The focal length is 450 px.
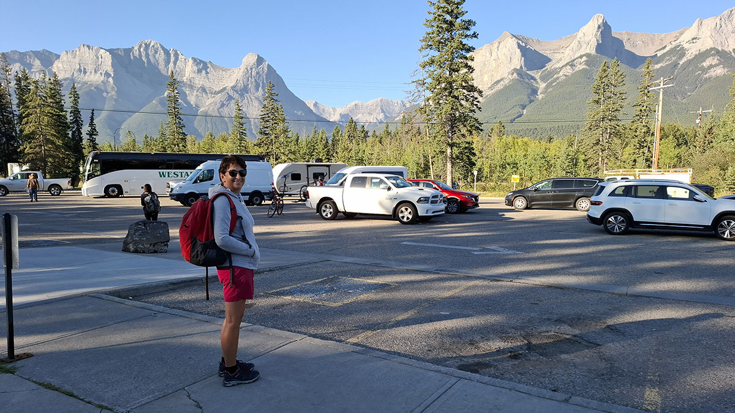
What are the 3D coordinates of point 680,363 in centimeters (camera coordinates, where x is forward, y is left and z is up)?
(416, -292, -147)

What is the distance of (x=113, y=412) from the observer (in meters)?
3.10

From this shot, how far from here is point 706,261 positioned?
31.2 feet

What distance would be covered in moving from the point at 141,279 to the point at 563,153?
8144 cm

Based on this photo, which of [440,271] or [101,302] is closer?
[101,302]

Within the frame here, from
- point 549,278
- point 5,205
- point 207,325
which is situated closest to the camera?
point 207,325

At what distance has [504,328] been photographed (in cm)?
518

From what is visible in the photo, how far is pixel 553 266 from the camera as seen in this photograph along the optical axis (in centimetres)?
897

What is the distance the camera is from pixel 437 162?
63250 mm

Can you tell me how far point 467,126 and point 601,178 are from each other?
709 inches

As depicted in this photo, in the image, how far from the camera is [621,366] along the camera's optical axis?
4.07 m

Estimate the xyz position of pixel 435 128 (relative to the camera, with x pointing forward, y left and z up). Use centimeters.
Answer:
(4122, -626, 725)

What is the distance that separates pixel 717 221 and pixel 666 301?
8301 millimetres

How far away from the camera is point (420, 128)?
45.9 m

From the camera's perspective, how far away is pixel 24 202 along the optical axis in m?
27.5

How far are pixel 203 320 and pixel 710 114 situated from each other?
99.4 meters

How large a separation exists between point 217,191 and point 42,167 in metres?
63.0

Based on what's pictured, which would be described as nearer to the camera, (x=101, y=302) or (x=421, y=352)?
(x=421, y=352)

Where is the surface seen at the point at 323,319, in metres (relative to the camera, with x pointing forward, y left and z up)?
(5.47, 0.55, -1.39)

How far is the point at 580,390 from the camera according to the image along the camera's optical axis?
356cm

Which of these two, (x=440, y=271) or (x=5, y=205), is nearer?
(x=440, y=271)

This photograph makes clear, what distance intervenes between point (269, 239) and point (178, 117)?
69.7m

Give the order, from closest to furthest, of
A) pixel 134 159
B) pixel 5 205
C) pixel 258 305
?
pixel 258 305 → pixel 5 205 → pixel 134 159
